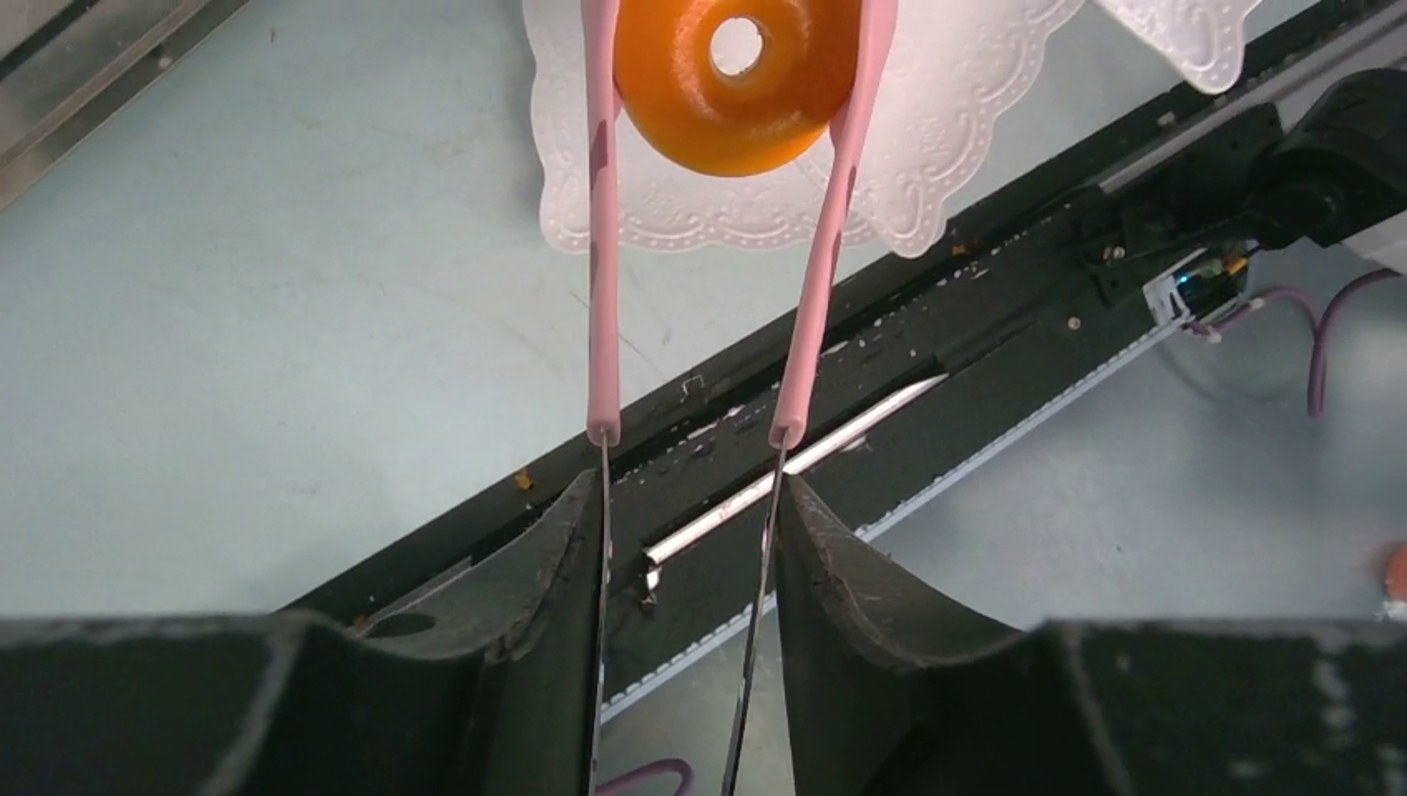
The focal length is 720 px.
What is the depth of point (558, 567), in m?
0.091
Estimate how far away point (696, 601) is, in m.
0.446
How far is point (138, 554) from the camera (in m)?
0.352
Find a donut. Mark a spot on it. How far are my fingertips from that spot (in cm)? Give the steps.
Where the fingertips would meet: at (696, 484), depth ≈ 14.9 cm
Donut: at (730, 125), depth ≈ 15.8 cm
Ahead = object depth − fingertip depth = 15.8 − 14.9 = 0.9 cm
Right of the fingertips ≈ 0.7 cm
Down from the fingertips ≈ -7.9 cm
Distance = √(ahead² + right² + down²) = √(0.9² + 0.7² + (-7.9)²) = 8.0 cm
